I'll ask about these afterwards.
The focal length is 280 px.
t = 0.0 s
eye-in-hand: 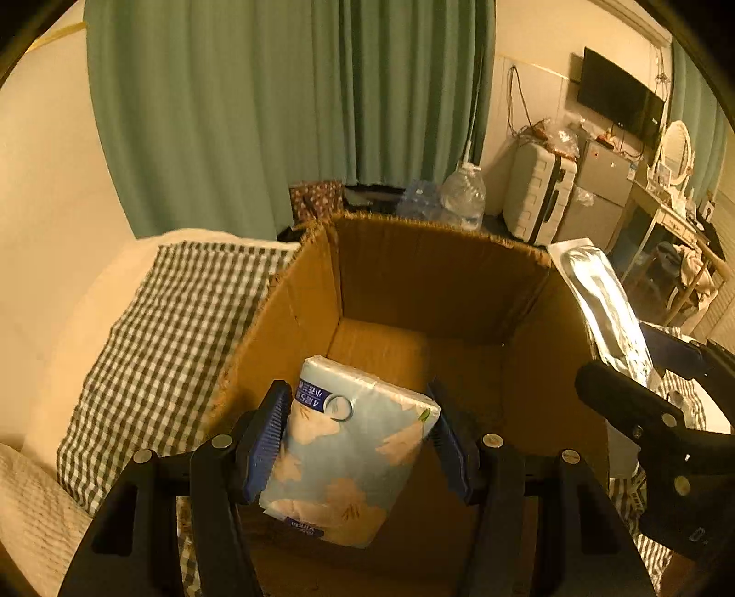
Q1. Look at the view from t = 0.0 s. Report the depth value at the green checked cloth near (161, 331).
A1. I'd say 32.2 cm.

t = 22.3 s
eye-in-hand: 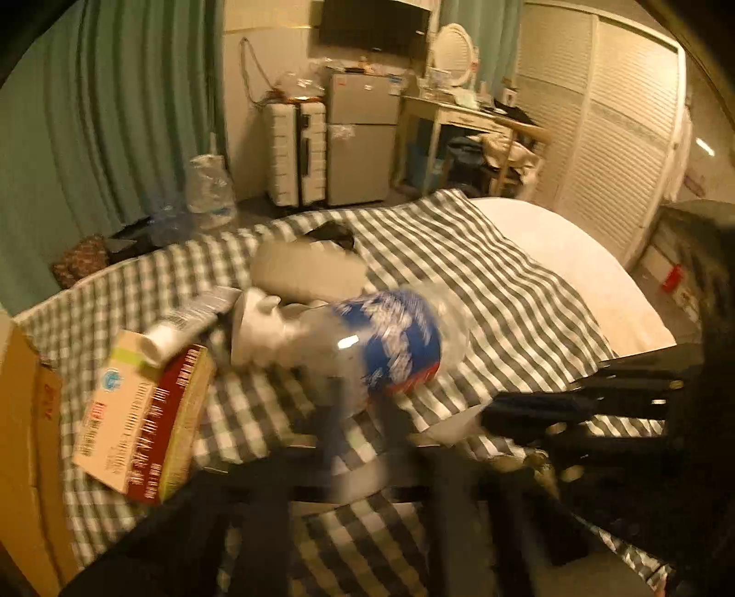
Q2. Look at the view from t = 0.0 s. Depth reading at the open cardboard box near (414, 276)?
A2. The camera is 25.1 cm from the open cardboard box near (414, 276).

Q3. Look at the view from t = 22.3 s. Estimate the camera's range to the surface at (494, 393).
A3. The depth is 17.6 cm.

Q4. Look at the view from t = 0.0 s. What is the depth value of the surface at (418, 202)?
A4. It's roughly 134.8 cm from the lens.

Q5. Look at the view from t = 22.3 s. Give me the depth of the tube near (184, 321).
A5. I'd say 14.3 cm.

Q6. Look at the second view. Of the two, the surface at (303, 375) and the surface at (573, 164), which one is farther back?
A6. That would be the surface at (573, 164).

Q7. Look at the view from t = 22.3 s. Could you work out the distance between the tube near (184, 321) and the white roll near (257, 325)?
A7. Roughly 4.5 cm in a straight line.

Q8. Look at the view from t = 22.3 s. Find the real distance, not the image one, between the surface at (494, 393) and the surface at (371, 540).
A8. The distance is about 12.5 cm.

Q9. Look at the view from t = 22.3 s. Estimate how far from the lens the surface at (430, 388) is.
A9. Around 17.6 cm.

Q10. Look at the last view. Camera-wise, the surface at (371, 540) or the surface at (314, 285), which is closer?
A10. The surface at (371, 540) sits closer.

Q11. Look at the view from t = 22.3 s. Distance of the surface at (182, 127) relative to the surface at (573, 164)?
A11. It's about 253.6 cm.

